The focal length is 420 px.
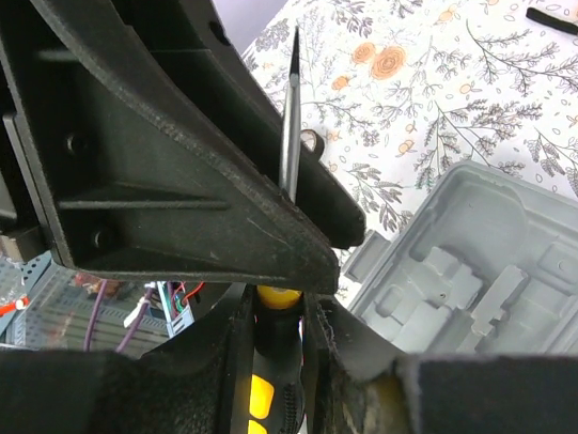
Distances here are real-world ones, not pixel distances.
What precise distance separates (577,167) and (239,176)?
271mm

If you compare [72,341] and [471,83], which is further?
[72,341]

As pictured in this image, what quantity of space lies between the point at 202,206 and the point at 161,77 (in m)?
0.033

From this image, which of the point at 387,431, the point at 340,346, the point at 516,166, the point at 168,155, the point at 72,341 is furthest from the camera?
the point at 72,341

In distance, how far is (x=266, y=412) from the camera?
14.4 cm

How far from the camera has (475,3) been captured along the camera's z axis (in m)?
0.383

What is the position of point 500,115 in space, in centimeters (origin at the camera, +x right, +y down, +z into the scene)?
(16.4, -7.8, 32.7)

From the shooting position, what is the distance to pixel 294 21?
558mm

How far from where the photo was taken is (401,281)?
31.7 centimetres

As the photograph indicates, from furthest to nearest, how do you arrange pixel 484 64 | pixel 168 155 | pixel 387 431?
pixel 484 64
pixel 168 155
pixel 387 431

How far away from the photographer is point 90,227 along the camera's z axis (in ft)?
0.401

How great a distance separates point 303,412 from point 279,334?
3.8 centimetres

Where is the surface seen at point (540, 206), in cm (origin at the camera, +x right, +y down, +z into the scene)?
(16.0, -0.6, 26.7)

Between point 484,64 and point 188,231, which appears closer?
point 188,231

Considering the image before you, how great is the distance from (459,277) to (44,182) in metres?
0.255

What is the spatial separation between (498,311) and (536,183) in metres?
0.098

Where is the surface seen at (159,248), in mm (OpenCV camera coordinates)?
(-39, 9, 124)

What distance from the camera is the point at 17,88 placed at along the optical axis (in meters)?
0.097

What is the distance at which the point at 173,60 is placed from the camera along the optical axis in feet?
0.416

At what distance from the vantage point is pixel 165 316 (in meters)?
0.522

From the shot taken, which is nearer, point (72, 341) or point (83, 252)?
point (83, 252)

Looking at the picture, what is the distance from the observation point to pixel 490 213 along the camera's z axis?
300mm

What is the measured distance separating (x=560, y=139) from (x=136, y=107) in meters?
0.300
